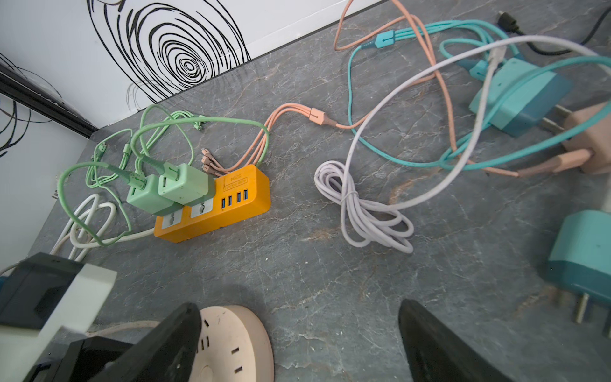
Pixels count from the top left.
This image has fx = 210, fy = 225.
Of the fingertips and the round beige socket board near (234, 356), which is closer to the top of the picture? The fingertips
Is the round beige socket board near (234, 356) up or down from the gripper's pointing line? Down
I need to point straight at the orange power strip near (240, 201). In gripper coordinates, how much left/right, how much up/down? 6.2 centimetres left, 3.1 centimetres down
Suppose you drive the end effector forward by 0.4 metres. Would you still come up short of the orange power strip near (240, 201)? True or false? False
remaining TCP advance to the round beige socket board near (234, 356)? 3.7 centimetres
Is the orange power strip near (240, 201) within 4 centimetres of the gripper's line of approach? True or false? False
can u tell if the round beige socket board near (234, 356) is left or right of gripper Left
